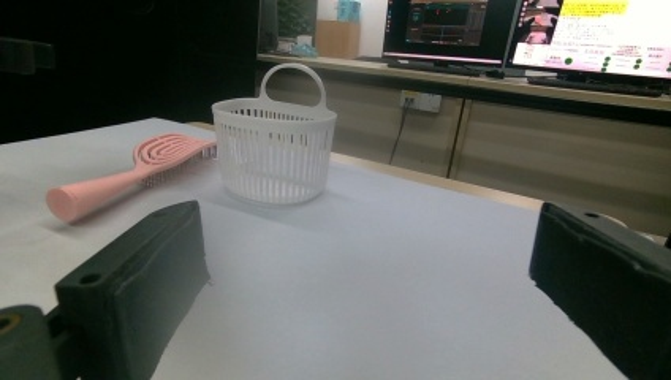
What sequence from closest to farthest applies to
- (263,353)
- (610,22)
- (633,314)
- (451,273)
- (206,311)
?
(633,314) → (263,353) → (206,311) → (451,273) → (610,22)

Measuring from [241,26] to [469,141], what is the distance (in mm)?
1036

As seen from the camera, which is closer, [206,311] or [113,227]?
[206,311]

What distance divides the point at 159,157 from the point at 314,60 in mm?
1383

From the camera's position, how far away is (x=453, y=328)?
0.749 ft

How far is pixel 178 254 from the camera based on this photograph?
7.3 centimetres

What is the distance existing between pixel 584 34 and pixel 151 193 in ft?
5.73

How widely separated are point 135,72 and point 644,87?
6.143 ft

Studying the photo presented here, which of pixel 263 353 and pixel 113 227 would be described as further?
pixel 113 227

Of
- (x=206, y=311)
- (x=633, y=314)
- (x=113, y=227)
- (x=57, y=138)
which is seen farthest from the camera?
(x=57, y=138)

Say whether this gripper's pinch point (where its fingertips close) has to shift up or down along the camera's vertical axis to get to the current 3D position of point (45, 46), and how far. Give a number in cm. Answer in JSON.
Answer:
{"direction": "up", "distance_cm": 14.2}

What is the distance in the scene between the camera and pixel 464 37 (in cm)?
165.5

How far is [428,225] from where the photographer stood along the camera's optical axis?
356 millimetres

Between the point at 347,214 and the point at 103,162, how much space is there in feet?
1.11

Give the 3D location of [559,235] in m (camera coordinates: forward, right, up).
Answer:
(0.079, 0.052, -0.011)

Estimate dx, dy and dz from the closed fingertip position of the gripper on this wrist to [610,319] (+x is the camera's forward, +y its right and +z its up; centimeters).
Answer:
(-4.6, 4.5, -1.9)

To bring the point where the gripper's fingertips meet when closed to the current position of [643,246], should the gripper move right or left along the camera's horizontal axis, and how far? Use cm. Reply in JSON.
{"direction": "right", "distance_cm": 5.0}

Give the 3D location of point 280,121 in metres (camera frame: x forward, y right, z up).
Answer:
(0.336, -0.053, 0.067)

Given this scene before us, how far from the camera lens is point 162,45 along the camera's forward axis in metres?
1.04

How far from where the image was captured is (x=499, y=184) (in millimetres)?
1480

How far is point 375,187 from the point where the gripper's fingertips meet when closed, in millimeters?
325

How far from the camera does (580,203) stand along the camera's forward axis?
1.36 metres

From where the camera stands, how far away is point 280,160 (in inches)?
13.91

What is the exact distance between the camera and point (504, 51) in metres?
1.59

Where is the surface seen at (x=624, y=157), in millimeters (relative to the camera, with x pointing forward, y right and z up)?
(1245, 1055, 117)

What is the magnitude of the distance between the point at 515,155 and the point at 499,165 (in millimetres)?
72

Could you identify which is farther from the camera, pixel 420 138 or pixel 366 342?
pixel 420 138
